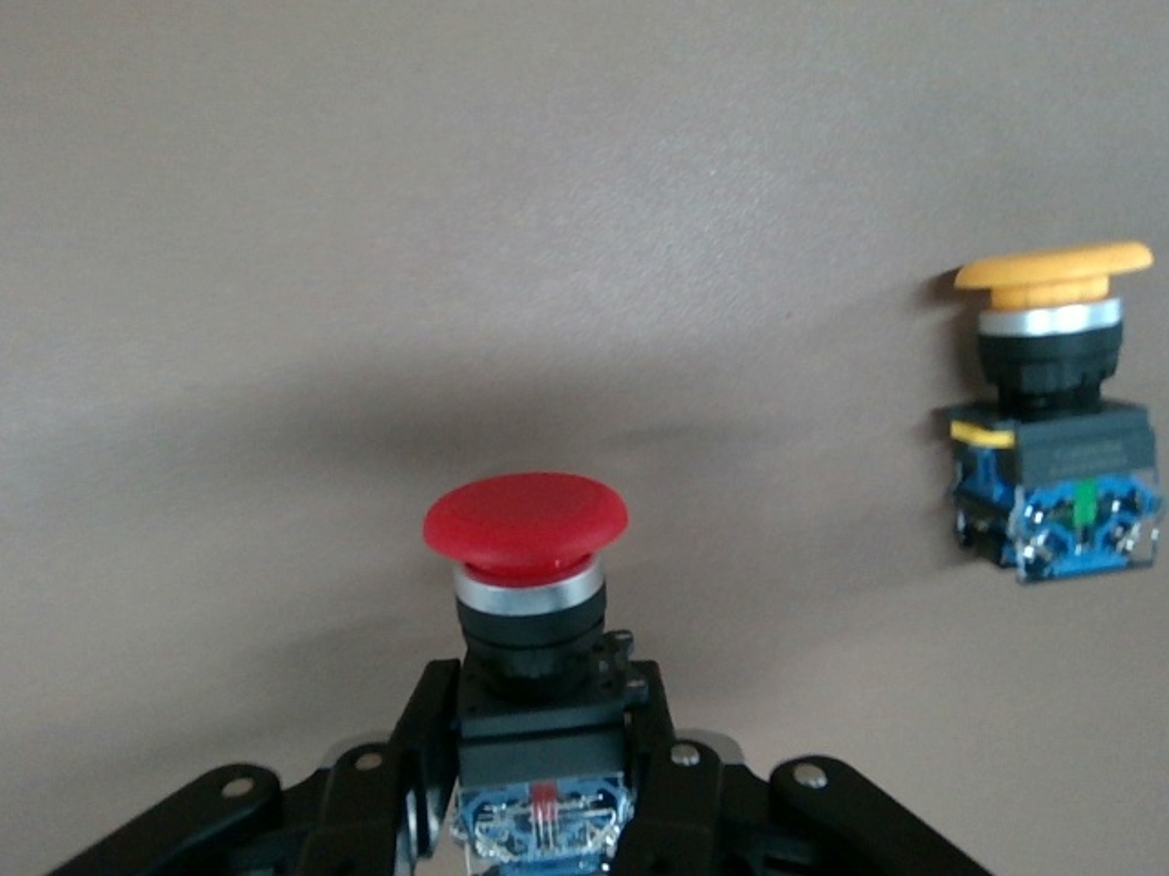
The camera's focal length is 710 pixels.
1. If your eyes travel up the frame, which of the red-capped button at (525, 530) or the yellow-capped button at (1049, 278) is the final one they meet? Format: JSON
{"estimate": "the yellow-capped button"}
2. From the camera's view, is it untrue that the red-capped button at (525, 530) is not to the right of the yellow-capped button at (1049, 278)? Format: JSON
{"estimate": "no"}
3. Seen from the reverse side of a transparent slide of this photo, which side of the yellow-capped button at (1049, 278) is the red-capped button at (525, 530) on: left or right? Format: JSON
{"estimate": "right"}
